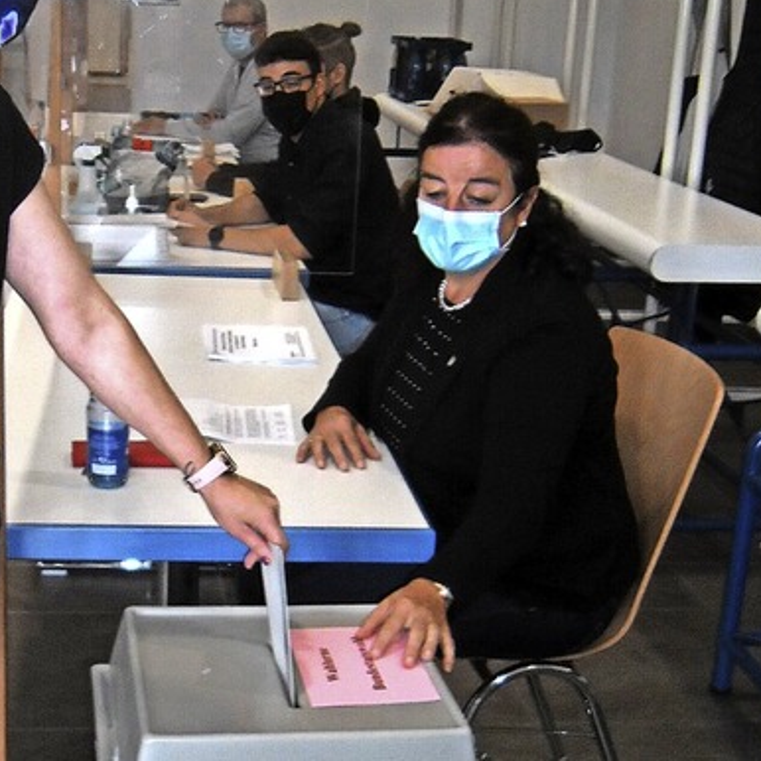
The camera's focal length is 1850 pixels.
Camera-wise, the white face mask at (460,235) or the pink ballot paper, which is closer?
(A) the pink ballot paper (B) the white face mask

(A) the pink ballot paper

Length of the straight line joining the metal pipe at (712,12) and the white face mask at (460,235)?
(A) 18.91 metres (B) 8.72 metres (C) 1.86 metres (D) 4.02 metres

(C) 1.86 metres

